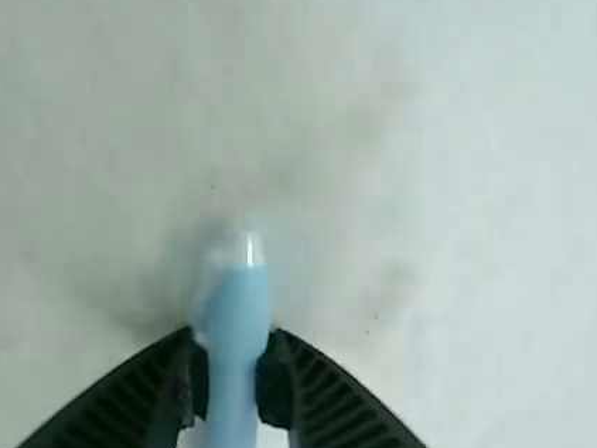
What depth would a depth sensor at the camera report for the light-blue pen located at (238, 291)?
A. 3.4 inches
B. 4.9 inches
C. 7.0 inches
D. 10.1 inches
B
What's the depth of point (415, 180) in this frame?
A. 4.6 inches
B. 6.5 inches
C. 9.2 inches
D. 3.2 inches
A
From this vantage point, how far off is point (495, 197)?
A. 2.2 inches
B. 4.6 inches
B
Give the depth of point (551, 26) relative to the camera.
A. 4.2 inches
B. 2.4 inches
C. 0.8 inches
D. 1.4 inches
A
Estimate how far from the lens point (326, 0) is.
A. 1.2 inches
B. 2.3 inches
C. 4.1 inches
C
Quick sanity check: point (160, 228) more than 7 inches out from the camera?
A. Yes
B. No
B
Depth of point (328, 9) from the viewer?
A. 9.9 inches
B. 4.2 inches
C. 6.4 inches
D. 2.7 inches
B
What's the camera's distance to point (280, 54)?
A. 4.2 inches
B. 11.7 inches
C. 7.1 inches
A
